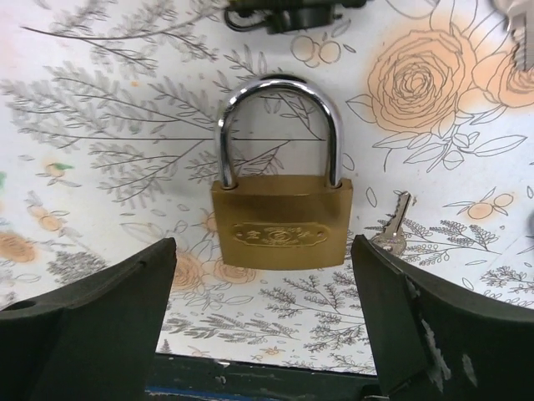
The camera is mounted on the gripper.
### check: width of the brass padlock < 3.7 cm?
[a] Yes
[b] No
[b]

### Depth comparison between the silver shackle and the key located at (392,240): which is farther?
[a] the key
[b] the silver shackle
[a]

